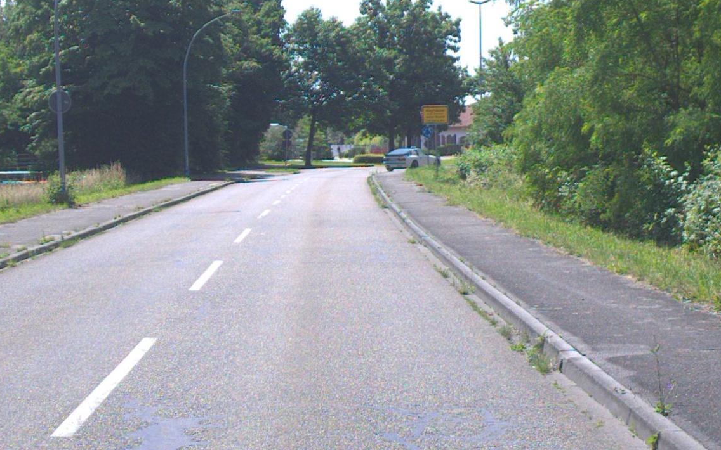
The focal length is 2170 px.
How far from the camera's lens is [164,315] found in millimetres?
19723

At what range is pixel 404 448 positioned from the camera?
36.5ft

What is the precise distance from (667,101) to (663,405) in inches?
988

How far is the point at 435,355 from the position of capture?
1596 cm

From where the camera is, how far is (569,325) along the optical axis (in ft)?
57.3

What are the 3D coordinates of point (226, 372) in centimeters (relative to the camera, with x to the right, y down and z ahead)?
(-91, 99, 1470)

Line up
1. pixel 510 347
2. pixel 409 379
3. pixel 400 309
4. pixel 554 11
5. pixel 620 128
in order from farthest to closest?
pixel 554 11 > pixel 620 128 > pixel 400 309 > pixel 510 347 > pixel 409 379

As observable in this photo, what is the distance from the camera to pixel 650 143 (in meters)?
36.8

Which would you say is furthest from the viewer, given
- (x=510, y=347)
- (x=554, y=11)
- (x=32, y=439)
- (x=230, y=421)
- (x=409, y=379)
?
(x=554, y=11)

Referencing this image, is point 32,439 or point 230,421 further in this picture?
point 230,421

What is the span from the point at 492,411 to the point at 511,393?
84 centimetres

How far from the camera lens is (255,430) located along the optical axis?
11772 mm

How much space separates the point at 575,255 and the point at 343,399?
1455 centimetres

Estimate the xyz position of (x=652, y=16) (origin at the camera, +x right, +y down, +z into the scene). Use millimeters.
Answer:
(4903, -3484, 36424)

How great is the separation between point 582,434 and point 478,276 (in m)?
13.9

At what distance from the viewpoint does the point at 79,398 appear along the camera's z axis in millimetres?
12982

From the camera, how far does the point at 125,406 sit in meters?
12.8

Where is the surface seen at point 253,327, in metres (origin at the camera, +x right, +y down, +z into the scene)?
(-0.90, 0.87, 18.42)

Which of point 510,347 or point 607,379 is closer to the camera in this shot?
point 607,379

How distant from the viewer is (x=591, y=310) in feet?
61.1

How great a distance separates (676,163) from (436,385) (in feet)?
67.4

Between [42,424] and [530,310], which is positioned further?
[530,310]

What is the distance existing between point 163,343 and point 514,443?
6.17 m
